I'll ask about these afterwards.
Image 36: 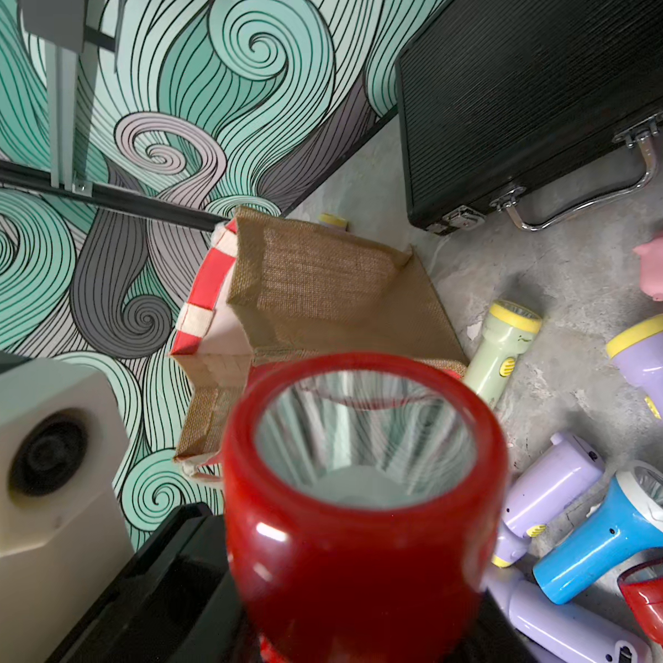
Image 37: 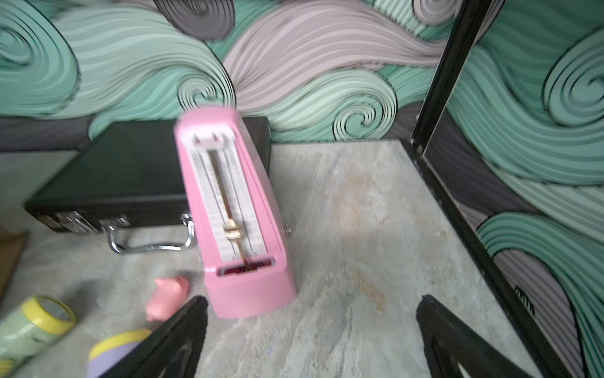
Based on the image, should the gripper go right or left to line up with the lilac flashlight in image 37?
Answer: Left
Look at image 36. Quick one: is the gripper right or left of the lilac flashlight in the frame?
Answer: Left
